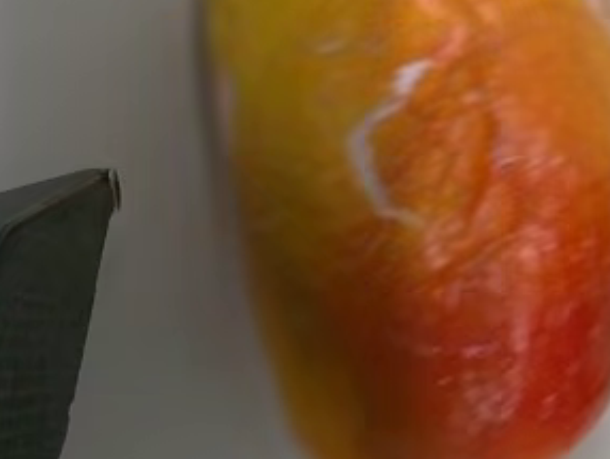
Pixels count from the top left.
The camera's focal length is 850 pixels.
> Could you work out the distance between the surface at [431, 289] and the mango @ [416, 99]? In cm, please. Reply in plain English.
1.8 cm or so.
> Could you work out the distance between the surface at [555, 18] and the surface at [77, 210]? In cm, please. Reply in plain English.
5.4 cm or so.
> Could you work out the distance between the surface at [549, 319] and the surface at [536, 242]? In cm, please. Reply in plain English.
0.8 cm or so.
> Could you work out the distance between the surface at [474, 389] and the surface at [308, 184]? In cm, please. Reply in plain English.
2.6 cm or so.
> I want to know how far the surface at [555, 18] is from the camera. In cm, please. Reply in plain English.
Maybe 8.6 cm.
